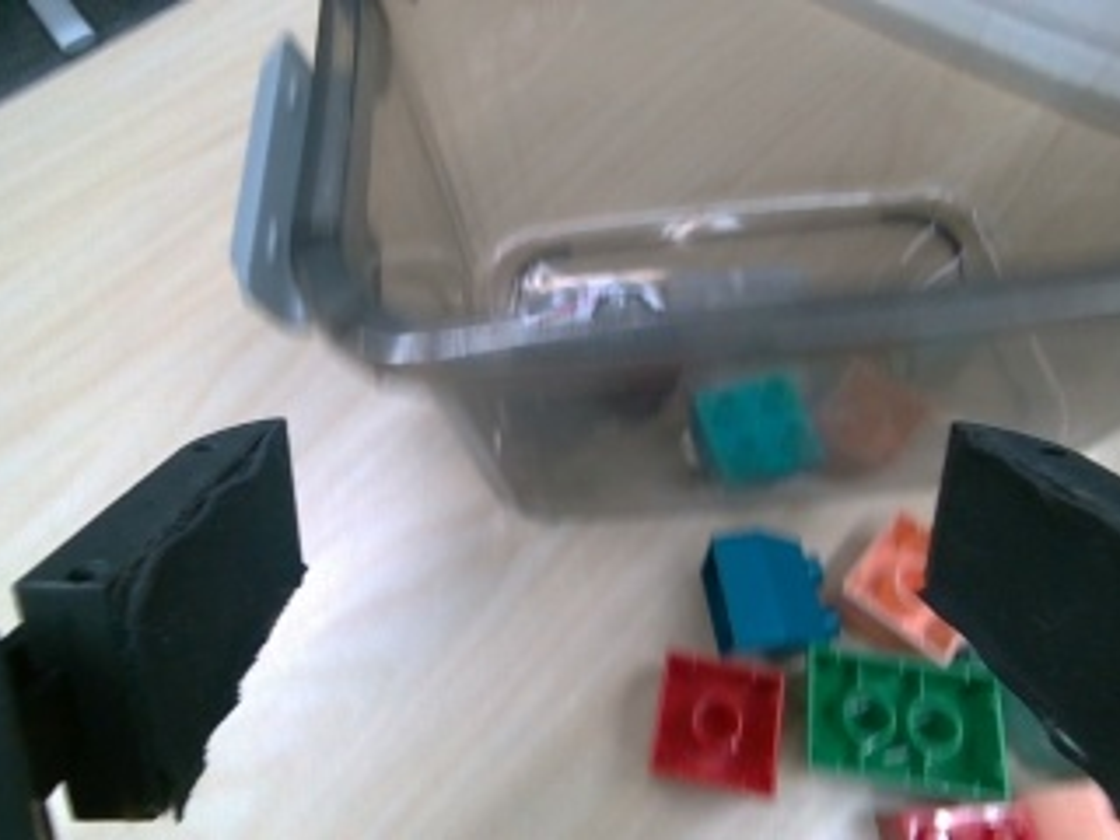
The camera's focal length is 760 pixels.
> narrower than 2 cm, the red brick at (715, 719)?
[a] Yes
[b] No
[b]
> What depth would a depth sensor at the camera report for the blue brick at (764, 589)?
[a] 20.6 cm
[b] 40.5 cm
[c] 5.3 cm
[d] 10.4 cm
[a]
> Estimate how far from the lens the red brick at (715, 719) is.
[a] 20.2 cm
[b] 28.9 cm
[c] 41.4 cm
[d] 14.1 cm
[a]
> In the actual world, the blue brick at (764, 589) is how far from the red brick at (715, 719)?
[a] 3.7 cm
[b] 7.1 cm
[a]
